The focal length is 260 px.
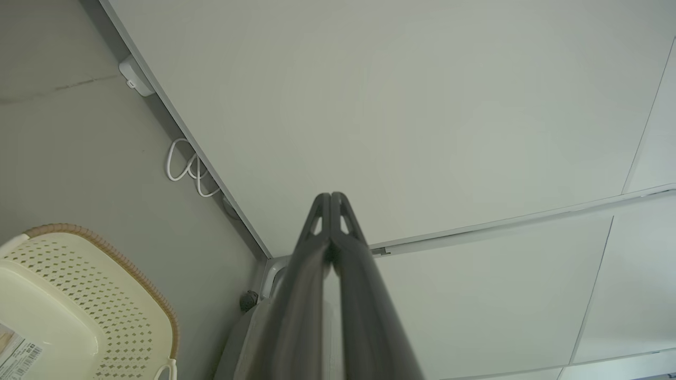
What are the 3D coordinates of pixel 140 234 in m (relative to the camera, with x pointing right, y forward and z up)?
(-0.449, 0.575, -0.121)

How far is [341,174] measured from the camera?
761 mm

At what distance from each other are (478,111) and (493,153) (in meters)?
0.140

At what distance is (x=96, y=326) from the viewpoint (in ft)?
1.383

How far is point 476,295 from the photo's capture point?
3.451ft

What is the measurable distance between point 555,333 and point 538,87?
1.269 m

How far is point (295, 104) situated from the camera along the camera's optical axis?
0.649 metres

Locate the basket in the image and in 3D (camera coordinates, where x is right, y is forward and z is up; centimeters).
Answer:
(78, 301), at (-42.7, 40.1, -19.7)

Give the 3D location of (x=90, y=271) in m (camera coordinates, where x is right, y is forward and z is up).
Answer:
(-0.375, 0.374, -0.136)

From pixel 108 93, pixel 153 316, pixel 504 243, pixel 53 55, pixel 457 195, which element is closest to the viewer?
pixel 153 316

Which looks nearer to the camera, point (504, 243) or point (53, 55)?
point (53, 55)

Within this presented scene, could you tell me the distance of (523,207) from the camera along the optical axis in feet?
2.642

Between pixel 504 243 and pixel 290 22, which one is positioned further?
pixel 504 243

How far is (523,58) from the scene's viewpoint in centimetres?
57.3

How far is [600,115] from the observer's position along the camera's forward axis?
2.070ft

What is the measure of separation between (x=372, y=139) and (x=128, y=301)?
1.995 feet

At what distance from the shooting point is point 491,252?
912 mm

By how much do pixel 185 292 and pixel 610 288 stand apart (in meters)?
1.507
